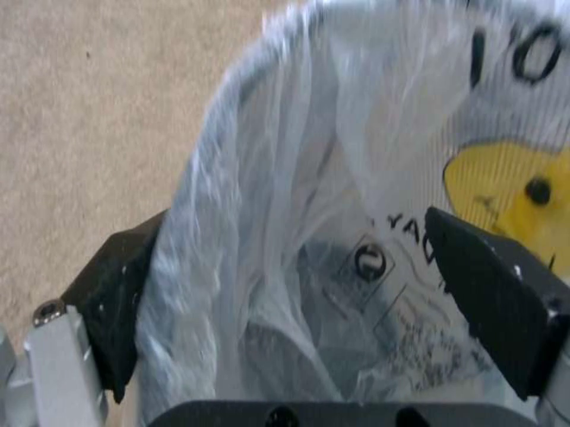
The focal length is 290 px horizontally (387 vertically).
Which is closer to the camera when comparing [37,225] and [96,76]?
[37,225]

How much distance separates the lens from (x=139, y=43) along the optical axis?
395 mm

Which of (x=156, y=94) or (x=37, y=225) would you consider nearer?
(x=37, y=225)

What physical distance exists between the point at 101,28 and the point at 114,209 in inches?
8.07

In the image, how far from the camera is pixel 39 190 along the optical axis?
32.4 centimetres

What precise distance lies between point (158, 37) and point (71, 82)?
0.390 ft

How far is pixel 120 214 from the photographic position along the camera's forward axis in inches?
13.03

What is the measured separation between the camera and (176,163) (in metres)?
0.36

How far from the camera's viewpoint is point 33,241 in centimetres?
30.9

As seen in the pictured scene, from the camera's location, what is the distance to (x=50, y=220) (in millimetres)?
317

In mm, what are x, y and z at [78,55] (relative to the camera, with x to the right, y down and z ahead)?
(-271, -157, 376)

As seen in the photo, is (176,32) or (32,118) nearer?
(32,118)

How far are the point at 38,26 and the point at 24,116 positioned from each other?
10.4 cm

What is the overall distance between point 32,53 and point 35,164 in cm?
12.3

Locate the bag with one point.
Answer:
(285,178)

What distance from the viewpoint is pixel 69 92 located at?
36.0 cm

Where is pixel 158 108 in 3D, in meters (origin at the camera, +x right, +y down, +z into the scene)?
(-0.163, -0.104, 0.374)

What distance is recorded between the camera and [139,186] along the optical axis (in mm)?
343
